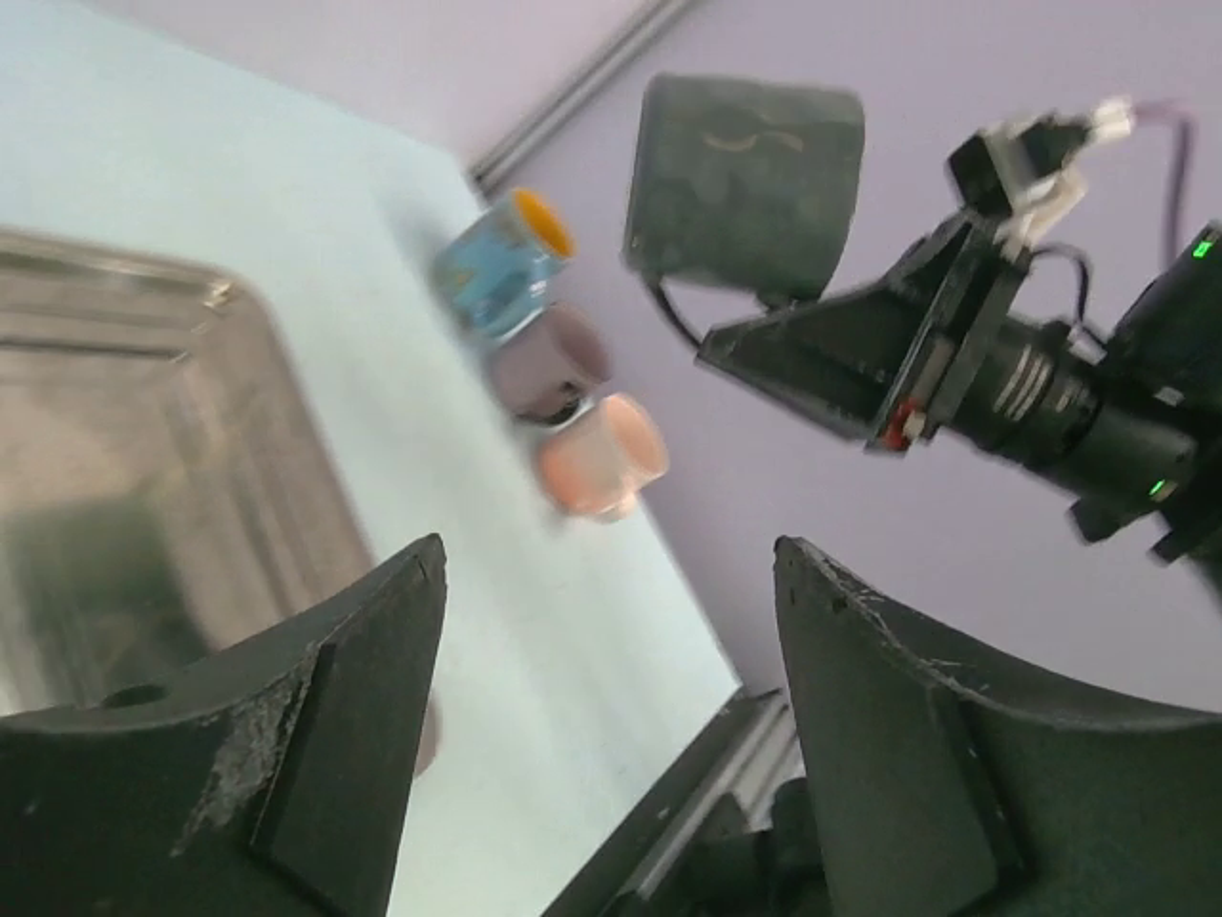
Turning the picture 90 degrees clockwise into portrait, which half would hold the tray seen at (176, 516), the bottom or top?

top

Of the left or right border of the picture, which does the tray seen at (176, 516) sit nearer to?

left

